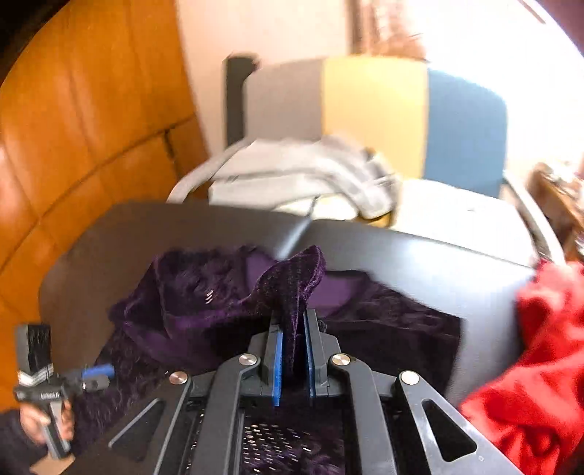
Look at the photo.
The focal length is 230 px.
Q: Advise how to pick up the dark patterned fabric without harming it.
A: Pinch a raised fold and lift gently.
Q: Which has more distance from the camera: pixel (135, 233) or the black bench @ (419, 262)?
A: Pixel (135, 233).
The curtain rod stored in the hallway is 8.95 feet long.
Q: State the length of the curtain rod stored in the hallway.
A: 8.95 feet
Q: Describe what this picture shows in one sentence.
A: A gripper reaches toward dark patterned fabric spread over a dark tabletop, with red fabric to the right and a color-blocked seat back behind.
Q: what's the real distance pixel (122, 360) to the black bench @ (419, 262)
A: Roughly 0.470 metres.
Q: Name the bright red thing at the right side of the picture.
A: A crumpled piece of red fabric.
Q: distance camera pixel (151, 205)
A: Roughly 0.589 metres.
